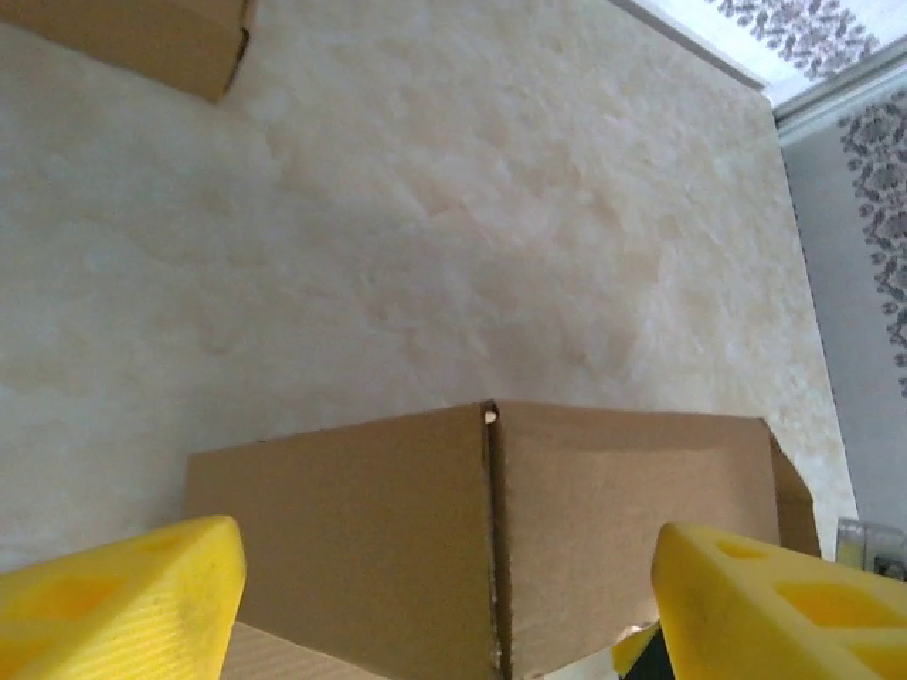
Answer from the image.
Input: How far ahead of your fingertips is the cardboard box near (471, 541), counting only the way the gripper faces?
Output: 0.9 cm.
